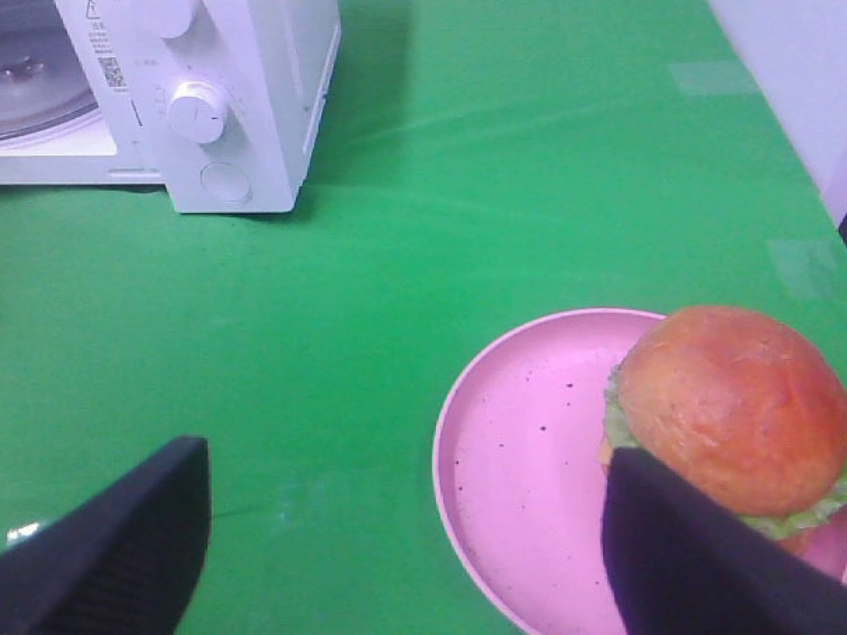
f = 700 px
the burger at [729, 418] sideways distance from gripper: 14.1 centimetres to the right.
